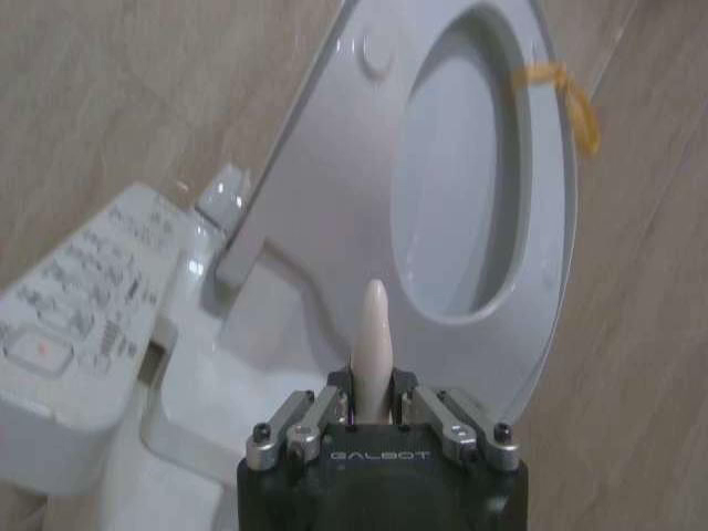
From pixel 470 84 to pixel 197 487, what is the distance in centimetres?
43.6

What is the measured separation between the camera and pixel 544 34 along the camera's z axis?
0.466m

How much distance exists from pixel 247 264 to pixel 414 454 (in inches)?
9.42

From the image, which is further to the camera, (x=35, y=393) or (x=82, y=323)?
(x=82, y=323)

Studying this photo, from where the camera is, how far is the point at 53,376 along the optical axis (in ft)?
0.496

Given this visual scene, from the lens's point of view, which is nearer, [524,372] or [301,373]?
[301,373]

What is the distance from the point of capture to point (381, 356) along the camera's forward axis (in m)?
0.184

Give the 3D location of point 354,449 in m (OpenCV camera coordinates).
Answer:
(-0.001, 0.047, 0.124)

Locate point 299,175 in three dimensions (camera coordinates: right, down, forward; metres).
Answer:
(-0.051, -0.062, 0.316)

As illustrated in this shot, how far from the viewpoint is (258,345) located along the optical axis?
0.340 m

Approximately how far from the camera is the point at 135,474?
239mm

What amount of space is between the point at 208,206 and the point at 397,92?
0.267m

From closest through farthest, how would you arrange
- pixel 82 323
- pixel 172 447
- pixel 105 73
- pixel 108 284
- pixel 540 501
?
pixel 82 323
pixel 108 284
pixel 172 447
pixel 105 73
pixel 540 501

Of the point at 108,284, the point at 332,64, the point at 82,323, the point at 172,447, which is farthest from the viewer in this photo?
the point at 332,64

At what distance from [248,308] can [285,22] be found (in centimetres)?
45.9

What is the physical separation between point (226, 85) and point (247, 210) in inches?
14.74

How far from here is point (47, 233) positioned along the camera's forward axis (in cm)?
52.7

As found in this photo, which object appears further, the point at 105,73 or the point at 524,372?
the point at 105,73

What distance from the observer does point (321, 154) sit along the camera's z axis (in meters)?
0.315

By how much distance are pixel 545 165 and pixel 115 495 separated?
0.511 m

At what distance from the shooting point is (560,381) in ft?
2.405

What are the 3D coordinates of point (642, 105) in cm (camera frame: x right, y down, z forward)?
(66.7, -28.6, 82.8)

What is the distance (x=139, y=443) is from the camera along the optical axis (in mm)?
259
